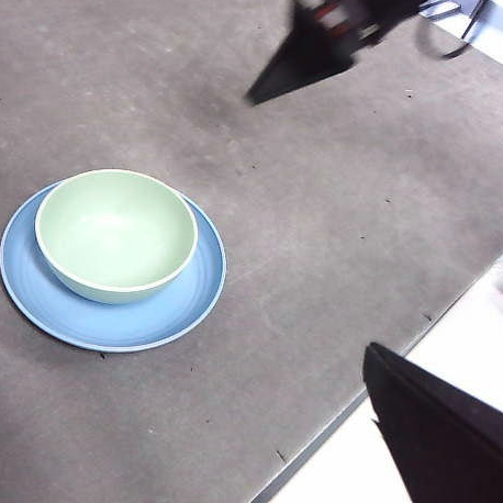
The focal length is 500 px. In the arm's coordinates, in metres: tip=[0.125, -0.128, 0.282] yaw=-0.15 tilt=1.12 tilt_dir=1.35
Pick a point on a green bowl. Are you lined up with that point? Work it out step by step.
Green bowl: at (115, 233)
Going straight down, the gripper lands: below the picture
Error right in the picture ≈ -0.031 m
Error up in the picture ≈ 0.271 m
Picture right, in the arm's axes = (cos(yaw), sin(yaw)) = (cos(-0.15), sin(-0.15)) = (0.989, -0.149)
Picture up, in the arm's axes = (-sin(yaw), cos(yaw)) = (0.149, 0.989)
Move = error right × picture right + error up × picture up = -0.031 × (0.989, -0.149) + 0.271 × (0.149, 0.989) = (0.010, 0.273) m
New position = tip + move = (0.125, -0.128) + (0.010, 0.273) = (0.135, 0.145) m
Length of the move = √(0.010² + 0.273²) = 0.273 m
Lined up (within 0.02 m)? 0.273 ≥ 0.02, so no
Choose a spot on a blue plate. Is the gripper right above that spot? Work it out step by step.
Blue plate: at (145, 324)
Going straight down, the gripper lands: below the picture
Error right in the picture ≈ 0.004 m
Error up in the picture ≈ 0.177 m
Picture right, in the arm's axes = (cos(yaw), sin(yaw)) = (cos(-0.15), sin(-0.15)) = (0.989, -0.149)
Picture up, in the arm's axes = (-sin(yaw), cos(yaw)) = (0.149, 0.989)
Move = error right × picture right + error up × picture up = 0.004 × (0.989, -0.149) + 0.177 × (0.149, 0.989) = (0.030, 0.174) m
New position = tip + move = (0.125, -0.128) + (0.030, 0.174) = (0.155, 0.046) m
Length of the move = √(0.030² + 0.174²) = 0.177 m
Lined up (within 0.02 m)? 0.177 ≥ 0.02, so no
